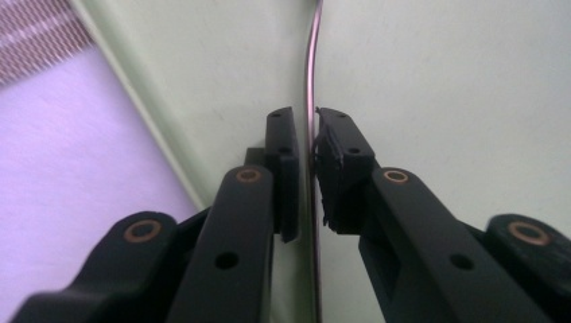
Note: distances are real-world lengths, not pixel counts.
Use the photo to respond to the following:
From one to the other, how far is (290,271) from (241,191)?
5.8 centimetres

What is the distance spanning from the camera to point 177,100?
108 mm

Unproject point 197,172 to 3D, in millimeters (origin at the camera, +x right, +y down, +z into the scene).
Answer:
(-32, 4, 108)

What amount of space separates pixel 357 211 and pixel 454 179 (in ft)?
0.23

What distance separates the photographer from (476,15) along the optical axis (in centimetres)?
13.3

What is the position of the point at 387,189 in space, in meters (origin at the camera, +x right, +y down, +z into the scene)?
(0.026, 0.007, 0.075)

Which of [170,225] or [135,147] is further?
[135,147]

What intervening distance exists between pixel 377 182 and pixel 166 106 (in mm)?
78

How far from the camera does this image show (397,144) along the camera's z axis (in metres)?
0.12

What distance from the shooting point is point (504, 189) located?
136 millimetres

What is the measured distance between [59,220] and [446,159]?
15.6 centimetres

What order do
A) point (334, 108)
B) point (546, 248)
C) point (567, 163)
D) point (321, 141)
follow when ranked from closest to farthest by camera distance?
point (546, 248)
point (321, 141)
point (334, 108)
point (567, 163)

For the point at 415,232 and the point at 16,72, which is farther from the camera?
the point at 16,72

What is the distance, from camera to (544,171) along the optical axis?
0.14 meters

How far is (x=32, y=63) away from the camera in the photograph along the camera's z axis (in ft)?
0.33

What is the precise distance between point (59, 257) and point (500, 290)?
0.13 meters

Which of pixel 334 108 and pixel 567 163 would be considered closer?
pixel 334 108

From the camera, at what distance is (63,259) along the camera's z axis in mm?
102

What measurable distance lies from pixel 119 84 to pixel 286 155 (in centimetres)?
7.2

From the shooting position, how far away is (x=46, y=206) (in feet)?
0.33

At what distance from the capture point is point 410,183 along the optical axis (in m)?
0.08

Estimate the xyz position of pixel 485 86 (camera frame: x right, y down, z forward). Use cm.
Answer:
(9.4, -3.4, 13.4)

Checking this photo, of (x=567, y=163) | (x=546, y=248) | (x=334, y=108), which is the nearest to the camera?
(x=546, y=248)
